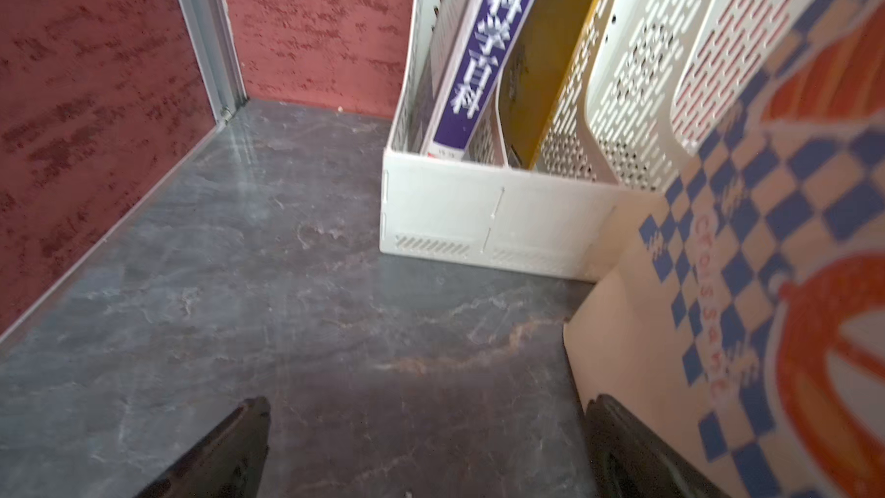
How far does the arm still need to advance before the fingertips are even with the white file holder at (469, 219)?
16 cm

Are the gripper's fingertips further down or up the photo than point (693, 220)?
Down

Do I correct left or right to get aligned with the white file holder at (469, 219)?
Right

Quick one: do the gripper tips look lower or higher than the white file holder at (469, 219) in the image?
Lower

